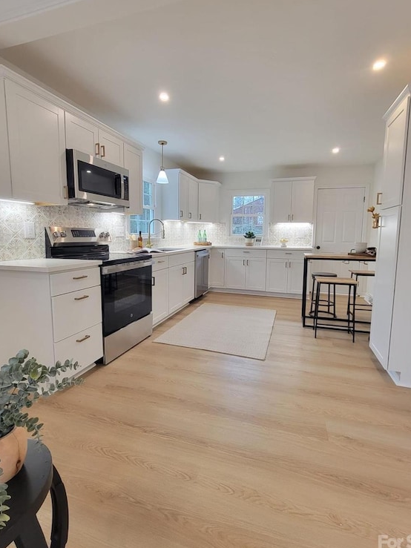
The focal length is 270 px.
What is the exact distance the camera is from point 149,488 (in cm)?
135

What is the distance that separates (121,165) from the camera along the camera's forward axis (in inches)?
121

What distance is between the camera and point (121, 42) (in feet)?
6.27

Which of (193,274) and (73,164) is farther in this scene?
(193,274)

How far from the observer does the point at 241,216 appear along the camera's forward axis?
5835 mm

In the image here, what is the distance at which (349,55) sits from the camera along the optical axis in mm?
1943

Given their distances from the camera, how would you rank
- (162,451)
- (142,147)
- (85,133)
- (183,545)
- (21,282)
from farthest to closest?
(142,147) > (85,133) > (21,282) > (162,451) > (183,545)

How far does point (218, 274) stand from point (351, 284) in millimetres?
2876

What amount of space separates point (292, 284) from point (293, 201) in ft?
5.47

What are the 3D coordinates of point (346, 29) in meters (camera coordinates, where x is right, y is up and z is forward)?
(0.96, 1.67, 1.69)

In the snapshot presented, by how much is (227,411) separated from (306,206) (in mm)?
4382

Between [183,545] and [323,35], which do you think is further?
[323,35]

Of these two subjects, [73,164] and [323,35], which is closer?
[323,35]

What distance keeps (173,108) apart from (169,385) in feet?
9.30

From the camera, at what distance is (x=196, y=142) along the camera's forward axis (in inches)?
157

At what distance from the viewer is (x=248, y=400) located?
2.01m

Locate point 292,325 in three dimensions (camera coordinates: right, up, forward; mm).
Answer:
(1188, -682, 3584)

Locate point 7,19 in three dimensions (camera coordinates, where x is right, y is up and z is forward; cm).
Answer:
(-125, 161, 167)

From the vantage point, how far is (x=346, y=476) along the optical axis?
4.51 feet

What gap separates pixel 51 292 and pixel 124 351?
1082mm

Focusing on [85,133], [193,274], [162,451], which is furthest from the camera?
[193,274]

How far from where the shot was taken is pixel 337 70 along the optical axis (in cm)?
213

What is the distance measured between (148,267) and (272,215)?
3240 mm
